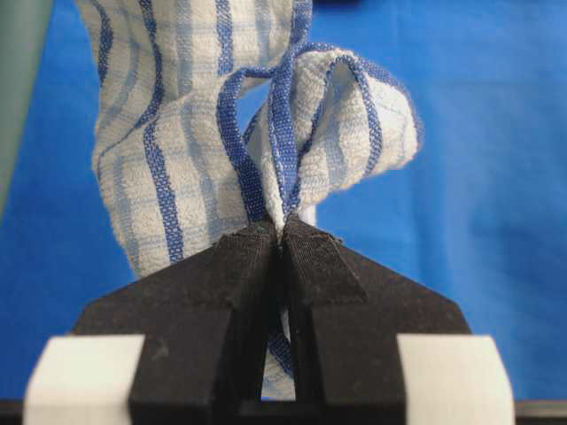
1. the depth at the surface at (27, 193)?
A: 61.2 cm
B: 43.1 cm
A
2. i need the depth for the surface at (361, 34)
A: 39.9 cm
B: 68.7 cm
B
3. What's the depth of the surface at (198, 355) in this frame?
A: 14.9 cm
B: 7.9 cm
B
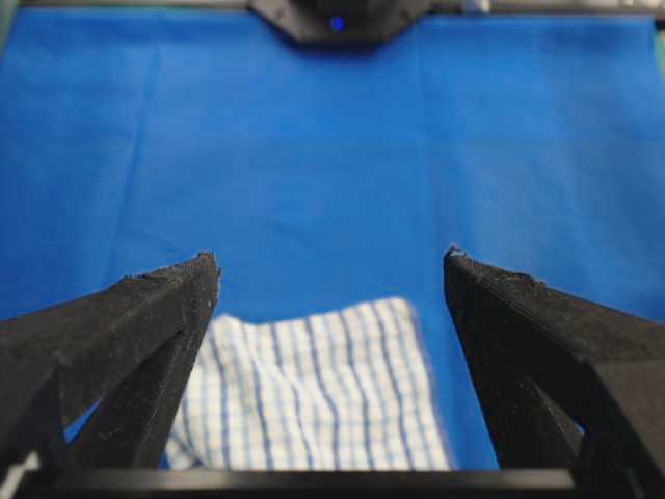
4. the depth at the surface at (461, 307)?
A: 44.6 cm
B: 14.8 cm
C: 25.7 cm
B
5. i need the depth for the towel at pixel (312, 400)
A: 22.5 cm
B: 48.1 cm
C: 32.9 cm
B
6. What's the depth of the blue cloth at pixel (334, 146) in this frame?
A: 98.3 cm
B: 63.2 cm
B
